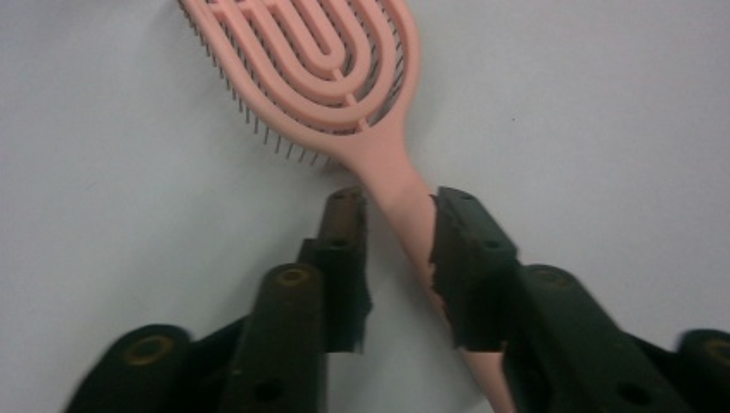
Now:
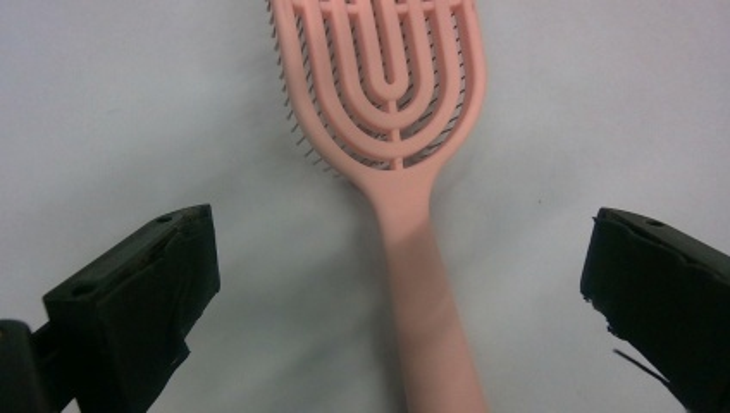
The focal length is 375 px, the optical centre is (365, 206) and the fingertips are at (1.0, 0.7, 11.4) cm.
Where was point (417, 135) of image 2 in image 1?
[370, 93]
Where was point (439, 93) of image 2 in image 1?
[378, 54]
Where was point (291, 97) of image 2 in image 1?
[242, 96]
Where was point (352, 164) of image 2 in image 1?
[320, 138]
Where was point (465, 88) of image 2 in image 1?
[400, 40]
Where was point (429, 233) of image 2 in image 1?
[418, 177]
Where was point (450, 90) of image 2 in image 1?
[386, 44]
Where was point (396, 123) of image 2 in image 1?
[347, 87]
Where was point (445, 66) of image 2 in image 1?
[374, 27]
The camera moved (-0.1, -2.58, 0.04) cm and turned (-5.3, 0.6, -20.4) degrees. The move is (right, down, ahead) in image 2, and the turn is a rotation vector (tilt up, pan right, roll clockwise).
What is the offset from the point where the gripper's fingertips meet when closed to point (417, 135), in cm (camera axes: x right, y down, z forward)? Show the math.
Same point in image 1: (370, 93)
Lens distortion: small
Without the rotation = (370, 93) rotated by (5.3, -0.6, 20.4) degrees = (413, 63)
Disparity in y = 63 − 135 = -72 px
Pixels from centre = 63 − 206 = -143 px
Depth = (focal length × move down − pixels from centre × move ahead) / disparity = (375 × (-2.58) − (-143) × 0.04) / (-72) = (-967.5 − (-5.72)) / (-72) = -961.78 / (-72) = 13.4 cm
Right of the camera = (x − centre x) × depth / focal length = (417 − 365) × 13.4 / 375 = 1.9 cm
Down from the camera = (y − centre y) × depth / focal length = (135 − 206) × 13.4 / 375 = -2.5 cm
Offset = (right, down, depth) − fingertips = (1.9, -2.5, 13.4) − (1.0, 0.7, 11.4) = (0.9, -3.2, 2.0) cm
Between the fingers? no
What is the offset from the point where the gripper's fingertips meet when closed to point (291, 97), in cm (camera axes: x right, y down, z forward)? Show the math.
Same point in image 1: (242, 96)
Lens distortion: small
Without the rotation = (242, 96) rotated by (5.3, -0.6, 20.4) degrees = (287, 19)
Disparity in y = 19 − 97 = -78 px
Pixels from centre = 19 − 206 = -187 px
Depth = (focal length × move down − pixels from centre × move ahead) / disparity = (375 × (-2.58) − (-187) × 0.04) / (-78) = (-967.5 − (-7.48)) / (-78) = -960.02 / (-78) = 12.3 cm
Right of the camera = (x − centre x) × depth / focal length = (291 − 365) × 12.3 / 375 = -2.4 cm
Down from the camera = (y − centre y) × depth / focal length = (97 − 206) × 12.3 / 375 = -3.6 cm
Offset = (right, down, depth) − fingertips = (-2.4, -3.6, 12.3) − (1.0, 0.7, 11.4) = (-3.4, -4.3, 0.9) cm
Between the fingers? no
